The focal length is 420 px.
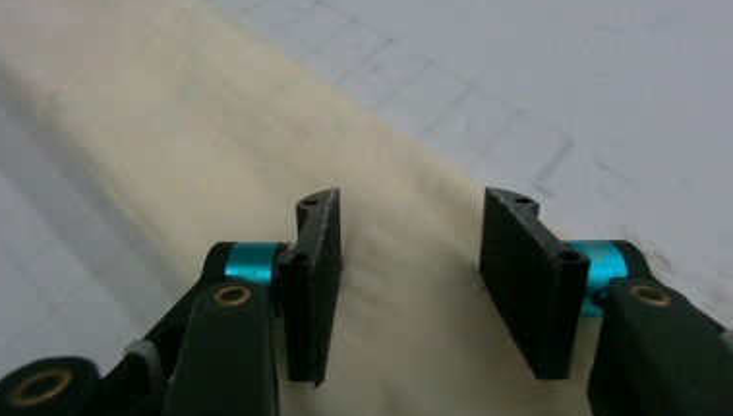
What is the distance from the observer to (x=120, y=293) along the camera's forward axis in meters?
0.117

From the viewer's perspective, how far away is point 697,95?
0.153 m

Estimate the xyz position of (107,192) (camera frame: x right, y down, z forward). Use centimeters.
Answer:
(-8.2, -0.5, 13.3)

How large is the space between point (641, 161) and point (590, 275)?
0.086 meters

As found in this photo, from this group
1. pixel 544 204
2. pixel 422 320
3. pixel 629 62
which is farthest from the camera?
pixel 629 62

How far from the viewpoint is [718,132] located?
0.471 ft

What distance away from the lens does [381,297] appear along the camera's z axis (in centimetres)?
9.5

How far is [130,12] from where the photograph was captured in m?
0.176

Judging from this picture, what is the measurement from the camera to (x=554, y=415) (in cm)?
8.4

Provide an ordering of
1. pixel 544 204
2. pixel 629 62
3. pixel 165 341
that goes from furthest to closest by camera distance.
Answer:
pixel 629 62
pixel 544 204
pixel 165 341

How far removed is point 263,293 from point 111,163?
0.325ft

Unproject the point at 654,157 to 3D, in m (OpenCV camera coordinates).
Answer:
(0.096, -0.017, 0.139)

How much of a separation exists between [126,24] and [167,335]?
15.9 centimetres

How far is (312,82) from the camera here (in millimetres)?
154

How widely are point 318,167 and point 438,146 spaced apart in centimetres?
4.1

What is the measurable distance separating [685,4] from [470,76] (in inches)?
4.21

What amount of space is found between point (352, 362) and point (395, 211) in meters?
0.038

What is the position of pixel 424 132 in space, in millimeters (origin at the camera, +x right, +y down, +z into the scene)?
(20, -26, 145)

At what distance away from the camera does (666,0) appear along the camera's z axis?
0.180 m

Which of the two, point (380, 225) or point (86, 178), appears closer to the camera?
point (380, 225)

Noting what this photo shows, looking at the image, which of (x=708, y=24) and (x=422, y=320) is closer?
(x=422, y=320)

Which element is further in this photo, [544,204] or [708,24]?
[708,24]

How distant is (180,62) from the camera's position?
0.523 ft
